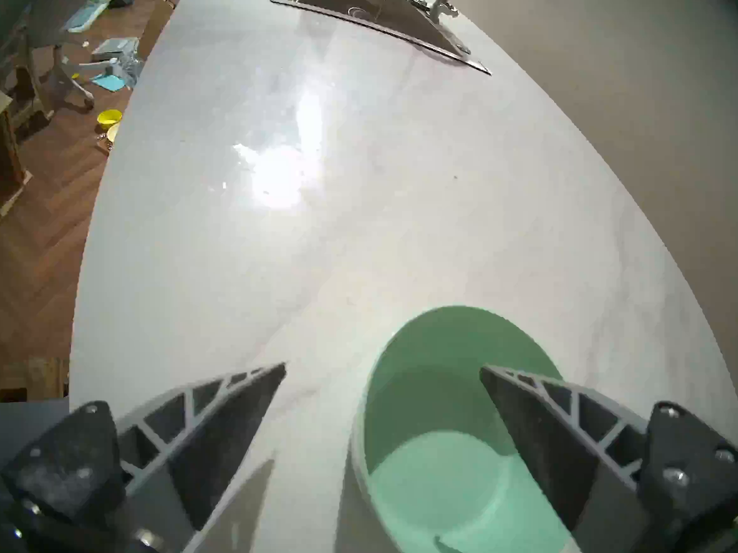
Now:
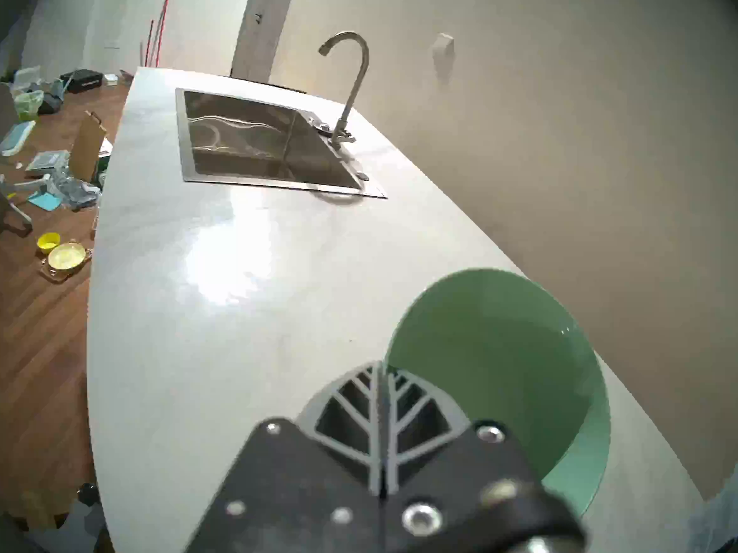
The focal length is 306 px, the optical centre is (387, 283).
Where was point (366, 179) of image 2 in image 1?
[467, 52]
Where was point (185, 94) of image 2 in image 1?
out of view
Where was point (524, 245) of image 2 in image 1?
[626, 176]
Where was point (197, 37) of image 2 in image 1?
out of view
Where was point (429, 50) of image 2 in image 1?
out of view
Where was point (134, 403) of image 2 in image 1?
[173, 160]
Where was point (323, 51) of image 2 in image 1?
out of view
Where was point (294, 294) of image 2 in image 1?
[389, 114]
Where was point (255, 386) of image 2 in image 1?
[338, 183]
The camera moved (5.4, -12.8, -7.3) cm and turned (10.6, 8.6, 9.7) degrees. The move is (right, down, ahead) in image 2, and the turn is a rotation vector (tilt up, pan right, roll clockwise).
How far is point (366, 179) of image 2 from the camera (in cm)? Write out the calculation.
Same point in image 1: (467, 52)
Lens distortion: too large to triangulate
Estimated depth ≈ 77.2 cm
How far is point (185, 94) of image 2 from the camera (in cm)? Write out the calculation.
Same point in image 1: out of view, so can't triangulate
Estimated depth ≈ 73.8 cm
